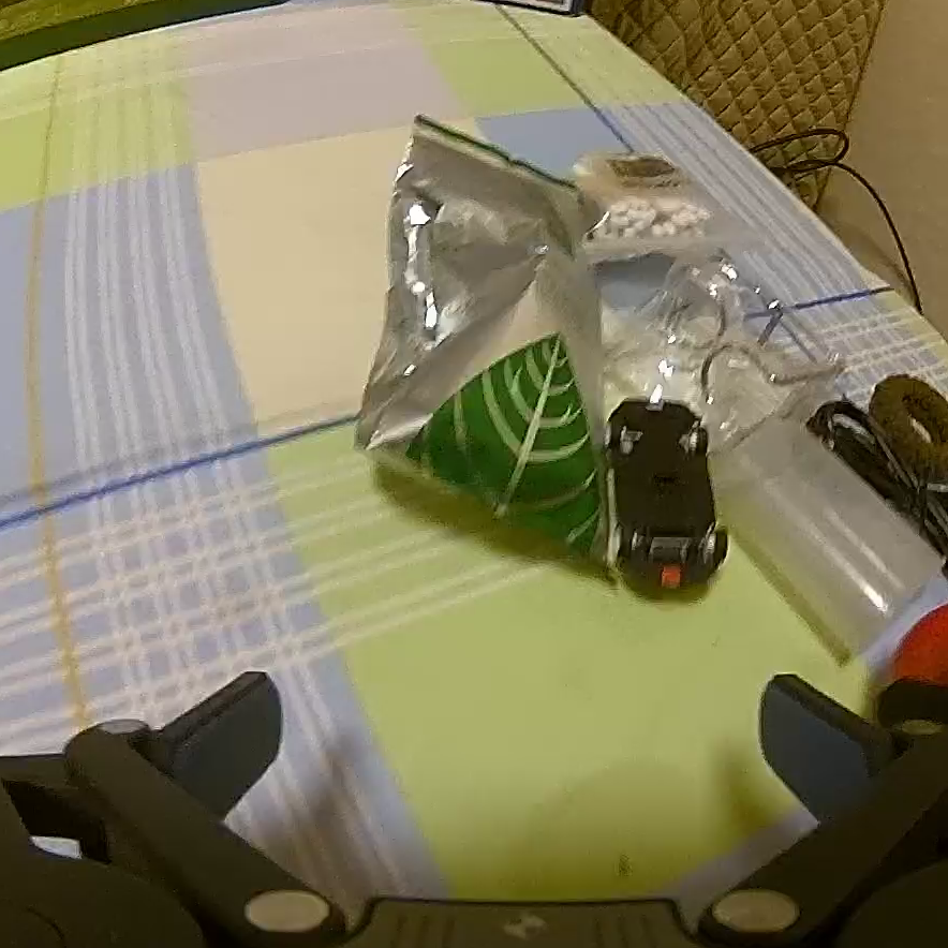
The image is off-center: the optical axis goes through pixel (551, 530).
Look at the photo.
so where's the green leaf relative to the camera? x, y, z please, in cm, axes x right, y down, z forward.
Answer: (-0.2, -1.3, 23.1)
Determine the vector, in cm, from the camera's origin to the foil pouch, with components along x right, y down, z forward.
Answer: (-1.1, -3.1, 23.1)
